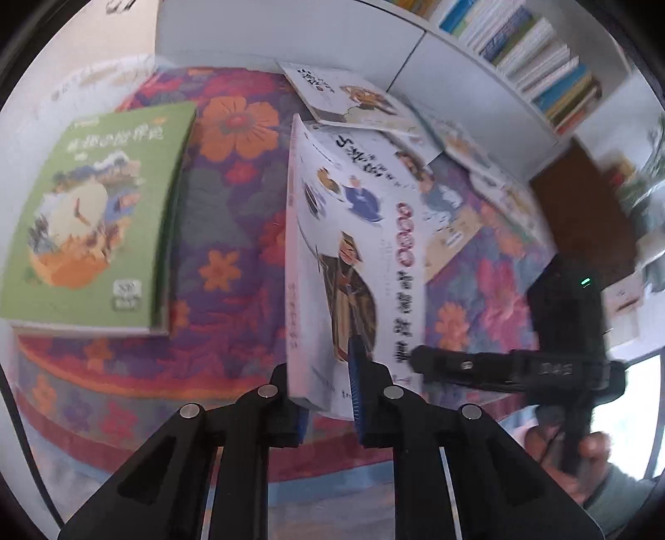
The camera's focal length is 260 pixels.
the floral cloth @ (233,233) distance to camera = 0.18 metres
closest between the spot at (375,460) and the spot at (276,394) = The spot at (276,394)
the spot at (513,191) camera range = 0.40 metres
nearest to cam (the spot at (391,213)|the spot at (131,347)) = The spot at (131,347)
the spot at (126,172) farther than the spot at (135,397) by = 0.03 metres
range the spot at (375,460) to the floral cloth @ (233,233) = 0.20 metres
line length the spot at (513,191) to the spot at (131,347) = 0.61 metres
